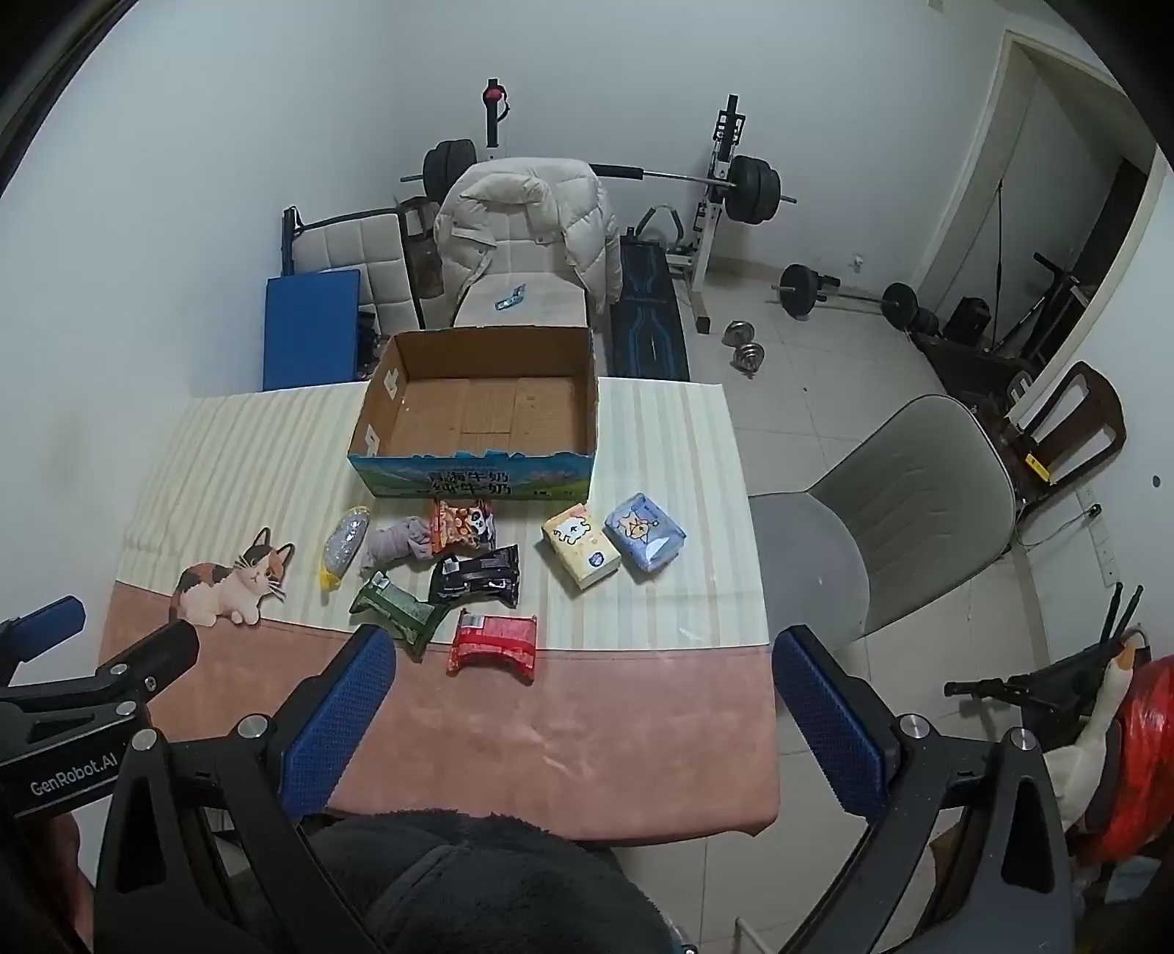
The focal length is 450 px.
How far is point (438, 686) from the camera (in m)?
0.509
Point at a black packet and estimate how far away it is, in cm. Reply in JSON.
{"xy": [478, 574], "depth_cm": 56.7}
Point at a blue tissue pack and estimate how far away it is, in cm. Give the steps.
Pixel: (646, 530)
Opposite edges: (616, 506), (671, 561)
Apparent span = sqrt((671 - 616)^2 + (561 - 506)^2) = 78 px
Actual span: about 10.4 cm
Distance from the camera = focal length * actual span / apparent span = 450 * 10.4 / 78 = 60.0 cm
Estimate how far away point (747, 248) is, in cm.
210.1
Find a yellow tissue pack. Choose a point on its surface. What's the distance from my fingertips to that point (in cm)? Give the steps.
Where the fingertips would meet: pixel (586, 622), depth: about 12.9 cm
Yellow tissue pack: pixel (582, 545), depth: about 57.4 cm
Forward = object depth - fingertip depth = 57.4 - 12.9 = 44.5 cm
Right of the fingertips: about -0.2 cm
Down from the fingertips: about 2.4 cm
Distance = sqrt(forward^2 + right^2 + down^2) = sqrt(44.5^2 + (-0.2)^2 + 2.4^2) = 44.6 cm
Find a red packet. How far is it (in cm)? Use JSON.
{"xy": [494, 641], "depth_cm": 51.6}
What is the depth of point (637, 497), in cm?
61.8
